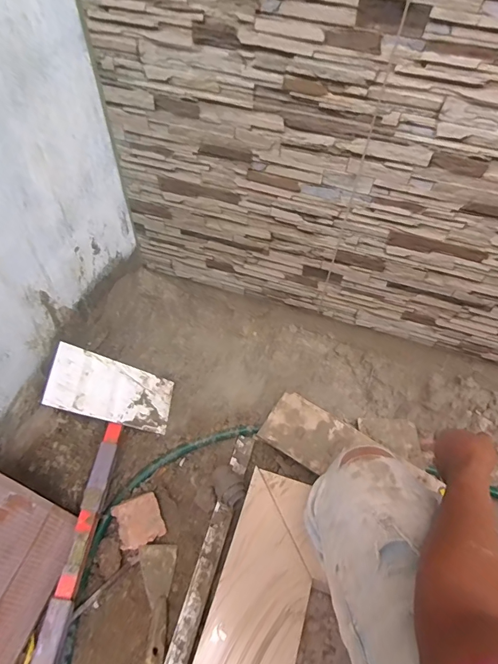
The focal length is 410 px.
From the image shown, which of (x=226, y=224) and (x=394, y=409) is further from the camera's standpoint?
(x=394, y=409)

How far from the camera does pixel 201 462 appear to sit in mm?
779

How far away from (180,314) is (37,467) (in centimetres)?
41.7

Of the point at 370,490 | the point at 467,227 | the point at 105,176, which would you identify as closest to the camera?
the point at 370,490

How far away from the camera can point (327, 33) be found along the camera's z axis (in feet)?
1.539

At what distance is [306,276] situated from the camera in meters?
0.772

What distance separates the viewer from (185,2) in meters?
0.487

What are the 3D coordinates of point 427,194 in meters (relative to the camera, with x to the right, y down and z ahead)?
(0.252, -0.194, 0.576)

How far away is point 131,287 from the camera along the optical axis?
87.6cm

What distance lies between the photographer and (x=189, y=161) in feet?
2.149

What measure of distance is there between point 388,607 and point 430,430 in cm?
51.6

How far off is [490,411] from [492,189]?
49.8 cm

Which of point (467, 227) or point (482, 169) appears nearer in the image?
point (482, 169)

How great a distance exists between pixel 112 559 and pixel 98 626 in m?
0.093

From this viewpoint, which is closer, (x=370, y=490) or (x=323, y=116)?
(x=370, y=490)

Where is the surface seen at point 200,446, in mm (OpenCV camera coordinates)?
(-94, 223, 791)

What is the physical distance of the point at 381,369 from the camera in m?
0.895

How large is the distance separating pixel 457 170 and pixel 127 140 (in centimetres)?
49.6

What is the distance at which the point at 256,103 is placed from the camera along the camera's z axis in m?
0.555

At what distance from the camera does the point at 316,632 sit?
602 mm

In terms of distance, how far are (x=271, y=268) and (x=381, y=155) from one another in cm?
29.0

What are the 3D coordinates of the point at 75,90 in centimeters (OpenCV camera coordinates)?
(-24.0, -33.5, 56.4)

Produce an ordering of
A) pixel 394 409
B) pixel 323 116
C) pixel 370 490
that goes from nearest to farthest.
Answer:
pixel 370 490, pixel 323 116, pixel 394 409
